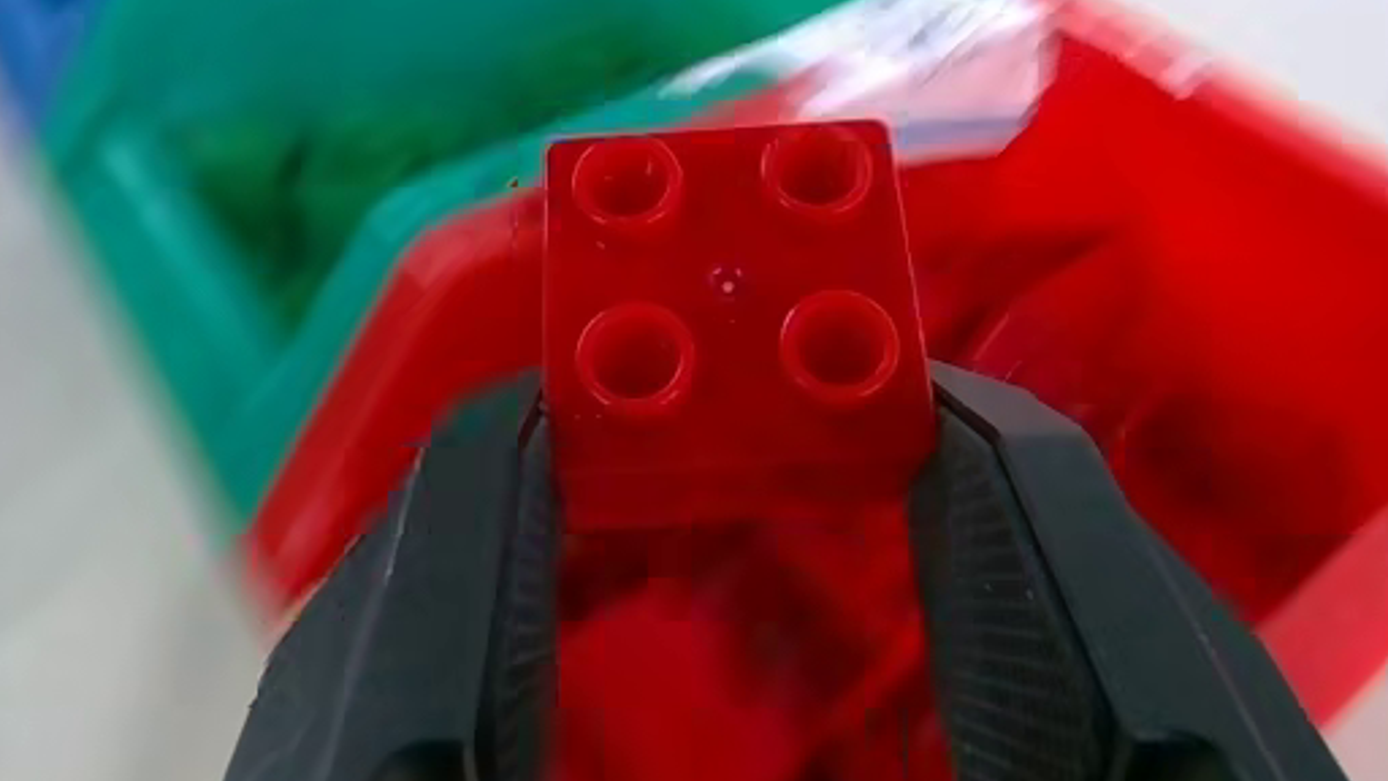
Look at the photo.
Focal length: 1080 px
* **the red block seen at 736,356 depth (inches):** 4
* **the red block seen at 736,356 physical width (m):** 0.03
